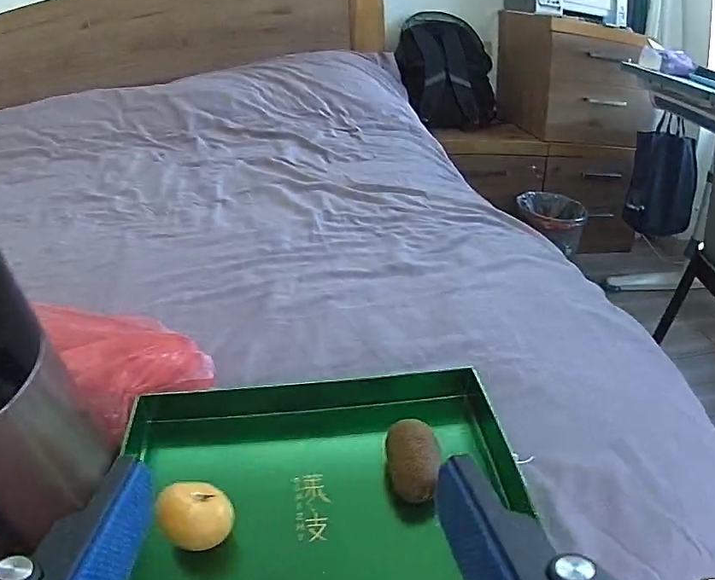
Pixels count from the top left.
Where along the depth axis is the kiwi seen at (410,460), counting from the camera? Answer: 36.6 cm
Determine whether the bed seen at (276,198) is positioned at a distance of less than 51 cm from the camera. Write 1 for yes and 0 for no. Answer: 0
Quick one: the spot at (693,290) nearer the lens than the yellow round fruit seen at (195,515)? Write 1 for yes and 0 for no. Answer: 0
